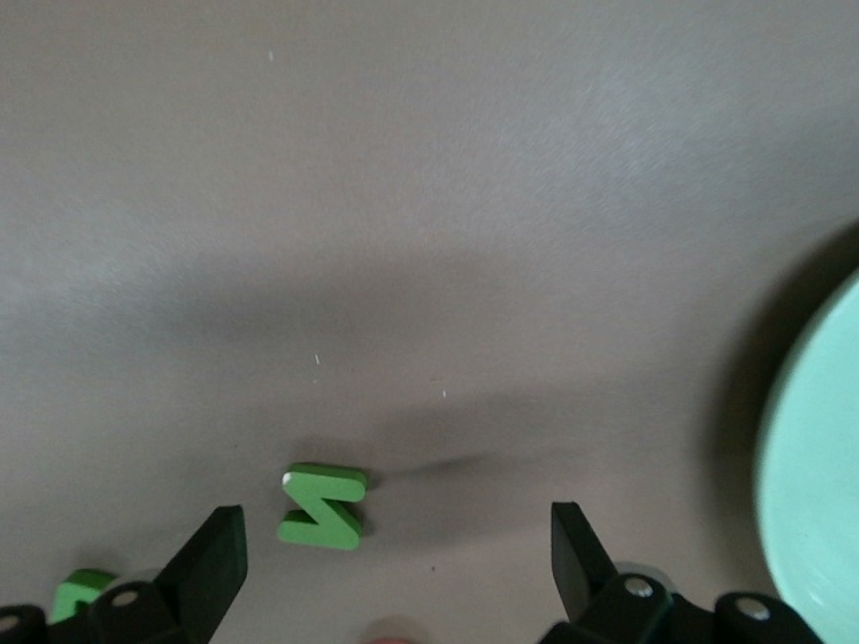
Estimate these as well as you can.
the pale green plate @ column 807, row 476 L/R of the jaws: right
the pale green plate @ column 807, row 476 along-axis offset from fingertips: 3.0 cm
